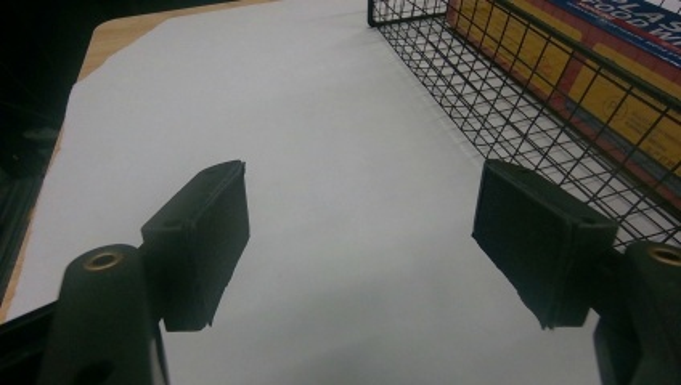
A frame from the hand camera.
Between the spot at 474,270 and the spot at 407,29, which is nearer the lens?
the spot at 474,270

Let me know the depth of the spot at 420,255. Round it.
16 centimetres

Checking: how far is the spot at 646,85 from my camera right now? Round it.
11 centimetres

